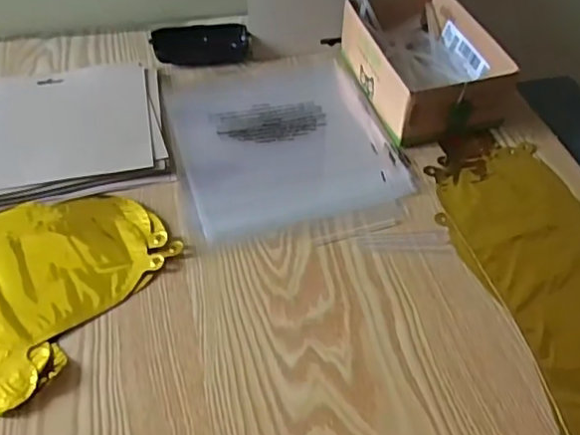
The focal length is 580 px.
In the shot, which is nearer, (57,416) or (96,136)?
(57,416)

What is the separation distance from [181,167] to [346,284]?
207 mm

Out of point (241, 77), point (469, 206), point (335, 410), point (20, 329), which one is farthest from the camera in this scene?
point (241, 77)

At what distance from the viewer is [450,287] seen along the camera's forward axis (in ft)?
1.578

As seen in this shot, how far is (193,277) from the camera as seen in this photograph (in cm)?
49.2

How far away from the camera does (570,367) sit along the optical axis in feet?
1.393

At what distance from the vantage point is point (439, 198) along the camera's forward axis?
548 millimetres

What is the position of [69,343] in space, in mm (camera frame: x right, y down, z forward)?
(-167, 96, 453)

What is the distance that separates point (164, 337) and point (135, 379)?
0.123 feet

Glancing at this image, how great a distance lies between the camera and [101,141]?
0.606m

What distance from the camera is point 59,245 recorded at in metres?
0.513

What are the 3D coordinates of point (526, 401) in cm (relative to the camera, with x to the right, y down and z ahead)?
(17.2, 13.4, 41.1)

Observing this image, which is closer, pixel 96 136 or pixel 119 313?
pixel 119 313

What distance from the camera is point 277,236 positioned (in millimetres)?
522

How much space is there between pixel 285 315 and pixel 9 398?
203 millimetres

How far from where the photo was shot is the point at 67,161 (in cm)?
59.0

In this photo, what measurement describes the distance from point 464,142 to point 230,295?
11.82 inches

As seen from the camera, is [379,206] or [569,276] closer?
[569,276]

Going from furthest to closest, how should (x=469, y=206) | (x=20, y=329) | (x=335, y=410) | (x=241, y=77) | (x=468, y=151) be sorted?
1. (x=241, y=77)
2. (x=468, y=151)
3. (x=469, y=206)
4. (x=20, y=329)
5. (x=335, y=410)

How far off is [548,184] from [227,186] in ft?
1.021

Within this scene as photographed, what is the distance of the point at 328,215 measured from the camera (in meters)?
0.535

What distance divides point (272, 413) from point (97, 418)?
12.1 centimetres

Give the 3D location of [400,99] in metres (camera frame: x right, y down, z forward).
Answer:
(0.108, -0.115, 0.559)
